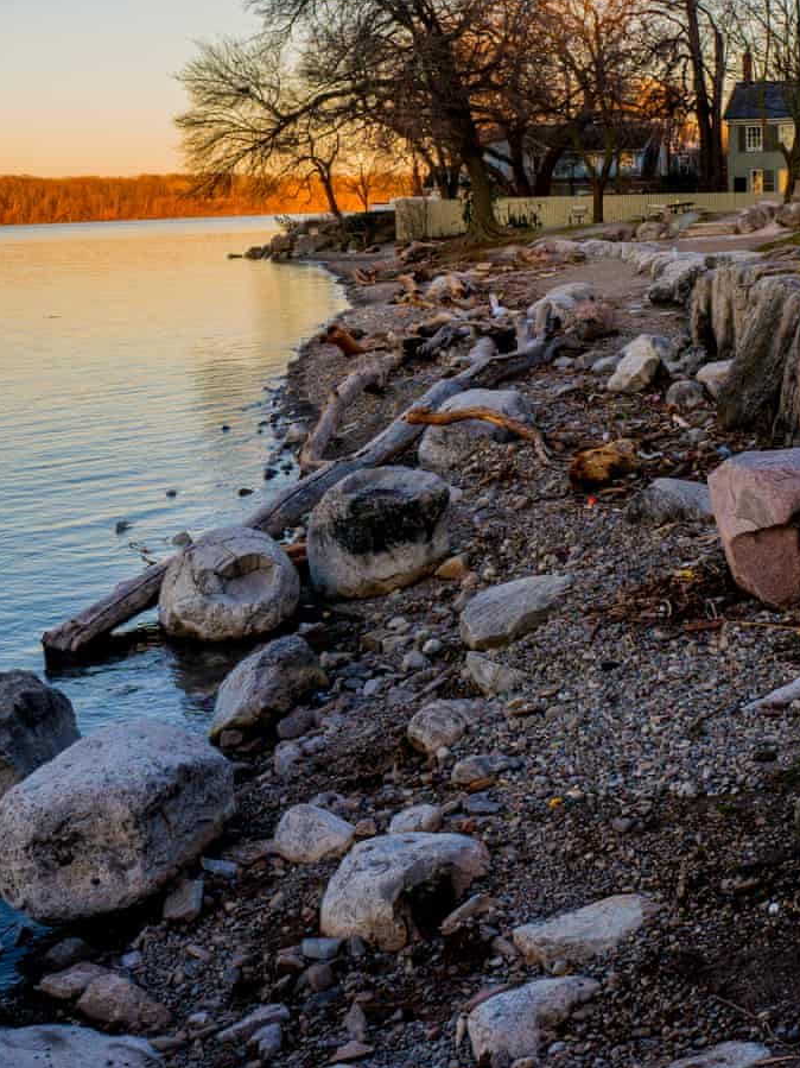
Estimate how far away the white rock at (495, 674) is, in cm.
594.5
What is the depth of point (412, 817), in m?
4.65
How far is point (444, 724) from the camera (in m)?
5.47
